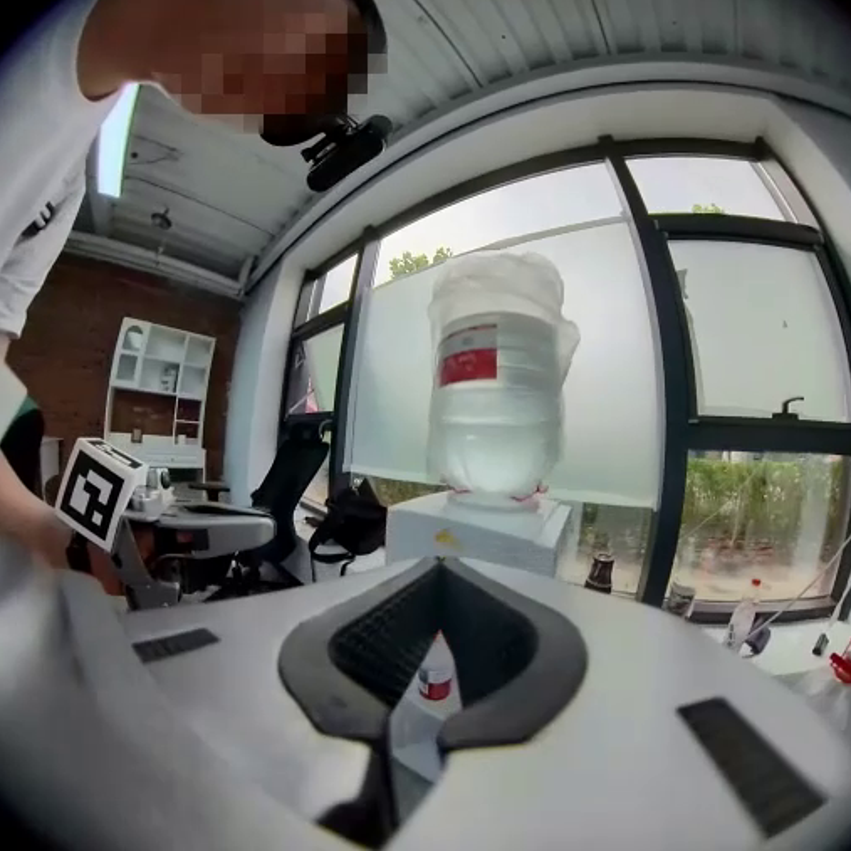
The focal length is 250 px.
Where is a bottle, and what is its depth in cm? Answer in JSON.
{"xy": [492, 385], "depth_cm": 38.9}
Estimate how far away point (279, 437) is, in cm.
198.1
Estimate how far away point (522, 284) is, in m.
0.380
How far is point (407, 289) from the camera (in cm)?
139.8
